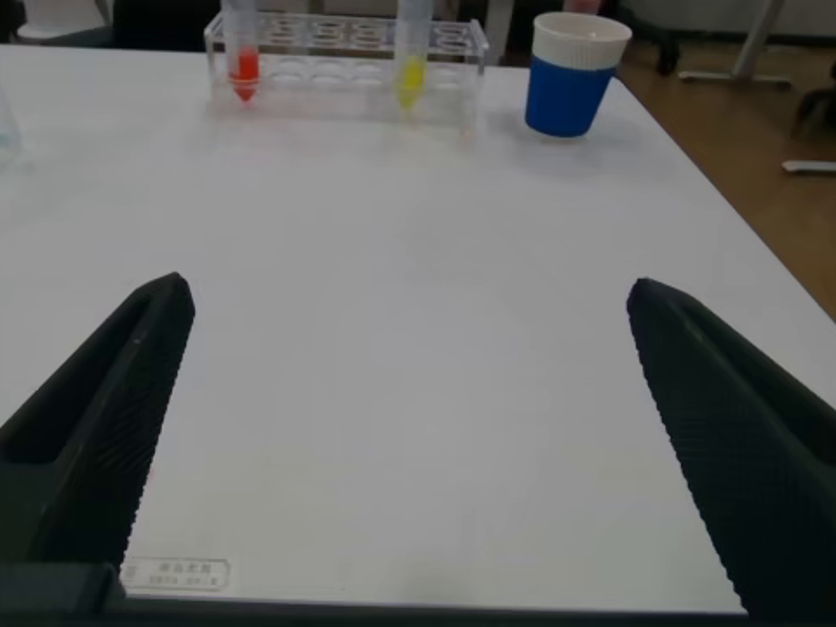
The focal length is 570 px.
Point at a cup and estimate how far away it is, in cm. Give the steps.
Pixel: (579, 42)
Edges: (529, 70), (611, 79)
Size in pixels = sqrt((611 - 529)^2 + (79 - 70)^2) = 82 px
Actual size ≈ 6.6 cm
Distance = focal length * actual size / size in pixels = 570 * 6.6 / 82 = 45.9 cm
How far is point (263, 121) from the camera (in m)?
0.510
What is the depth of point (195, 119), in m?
0.509
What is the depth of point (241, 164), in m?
0.450
